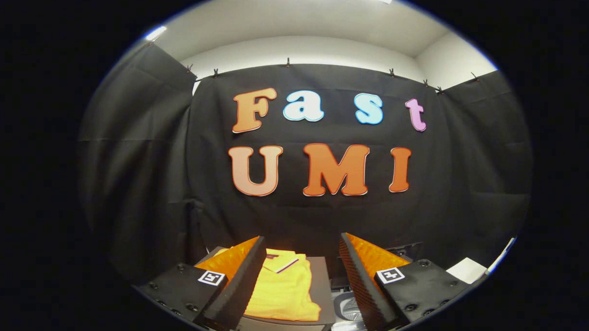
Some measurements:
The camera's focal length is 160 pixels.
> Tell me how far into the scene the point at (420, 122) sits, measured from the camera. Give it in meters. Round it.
Approximately 0.83 meters
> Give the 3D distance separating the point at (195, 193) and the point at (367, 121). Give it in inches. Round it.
Approximately 47 inches
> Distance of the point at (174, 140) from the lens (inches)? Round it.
Approximately 29 inches
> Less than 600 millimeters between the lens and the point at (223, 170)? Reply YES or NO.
NO
